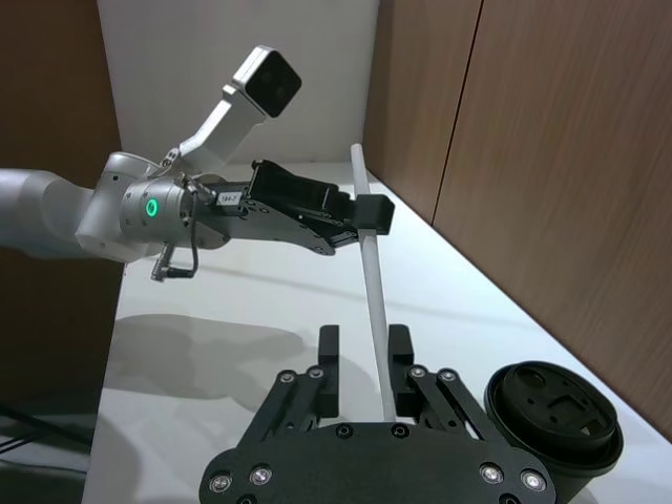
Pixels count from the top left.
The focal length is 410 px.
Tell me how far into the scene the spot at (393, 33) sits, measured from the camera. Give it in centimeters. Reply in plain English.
In this image, the depth of the spot at (393, 33) is roughly 81.3cm.
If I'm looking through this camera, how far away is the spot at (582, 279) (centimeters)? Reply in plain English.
In camera coordinates, the spot at (582, 279) has a depth of 46.7cm.
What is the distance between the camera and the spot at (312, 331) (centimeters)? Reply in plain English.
The estimated depth of the spot at (312, 331) from the camera is 47.6cm.
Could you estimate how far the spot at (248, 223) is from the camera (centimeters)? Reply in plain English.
Seen from the camera, the spot at (248, 223) lies at a depth of 28.2cm.
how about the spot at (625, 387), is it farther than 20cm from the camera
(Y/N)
Y
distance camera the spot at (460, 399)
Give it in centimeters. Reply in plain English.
Seen from the camera, the spot at (460, 399) lies at a depth of 13.9cm.
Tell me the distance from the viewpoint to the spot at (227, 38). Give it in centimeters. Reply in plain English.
The spot at (227, 38) is at a depth of 81.1cm.
